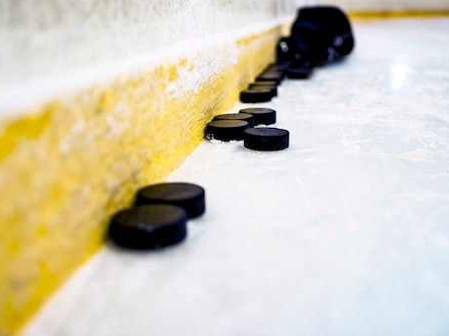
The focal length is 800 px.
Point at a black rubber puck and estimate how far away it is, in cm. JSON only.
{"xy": [148, 227], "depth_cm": 77.6}
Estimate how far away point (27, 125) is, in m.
0.696
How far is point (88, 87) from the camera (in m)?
0.768
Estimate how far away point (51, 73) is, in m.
0.736
